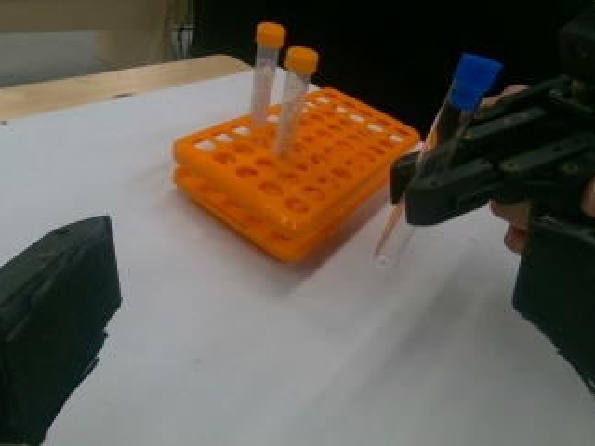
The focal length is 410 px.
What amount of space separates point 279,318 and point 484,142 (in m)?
0.158

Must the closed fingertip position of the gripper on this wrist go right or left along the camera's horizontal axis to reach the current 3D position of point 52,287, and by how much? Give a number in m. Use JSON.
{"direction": "left", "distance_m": 0.044}

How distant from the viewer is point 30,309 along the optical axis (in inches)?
2.36

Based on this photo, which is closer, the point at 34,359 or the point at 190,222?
the point at 34,359

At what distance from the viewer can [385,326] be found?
28.2cm

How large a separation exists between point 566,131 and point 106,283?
0.224 meters

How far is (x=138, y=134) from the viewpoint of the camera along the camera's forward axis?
37.8cm

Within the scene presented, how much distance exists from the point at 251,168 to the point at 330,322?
0.123 m

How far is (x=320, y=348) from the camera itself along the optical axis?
0.830 feet

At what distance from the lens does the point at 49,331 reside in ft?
0.209

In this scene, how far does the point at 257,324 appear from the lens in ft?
0.832

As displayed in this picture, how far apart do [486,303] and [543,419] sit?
0.089m

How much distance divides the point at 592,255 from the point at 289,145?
25.2 cm

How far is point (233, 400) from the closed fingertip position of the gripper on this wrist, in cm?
14.1

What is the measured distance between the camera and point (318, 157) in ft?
1.109

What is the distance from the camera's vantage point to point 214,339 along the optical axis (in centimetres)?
23.7

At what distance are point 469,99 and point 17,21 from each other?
163.5 centimetres

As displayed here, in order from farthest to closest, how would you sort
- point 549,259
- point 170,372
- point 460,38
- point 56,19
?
point 56,19 > point 460,38 > point 170,372 > point 549,259

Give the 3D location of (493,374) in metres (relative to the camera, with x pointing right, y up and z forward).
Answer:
(0.130, -0.101, 0.275)

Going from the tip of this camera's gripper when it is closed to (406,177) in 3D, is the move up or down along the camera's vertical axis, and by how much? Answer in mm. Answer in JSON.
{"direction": "up", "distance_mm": 25}

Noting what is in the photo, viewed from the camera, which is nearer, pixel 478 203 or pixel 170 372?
pixel 478 203

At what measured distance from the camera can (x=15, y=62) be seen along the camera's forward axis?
179.4cm

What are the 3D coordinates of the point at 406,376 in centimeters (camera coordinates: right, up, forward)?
(6.7, -9.5, 25.5)

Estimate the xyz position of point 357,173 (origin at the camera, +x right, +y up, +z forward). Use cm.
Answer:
(4.8, 4.0, 33.1)

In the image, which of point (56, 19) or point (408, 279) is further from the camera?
point (56, 19)

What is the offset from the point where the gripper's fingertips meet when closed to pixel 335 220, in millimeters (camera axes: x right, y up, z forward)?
(27, 4, 211)

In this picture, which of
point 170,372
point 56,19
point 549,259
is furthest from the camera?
point 56,19
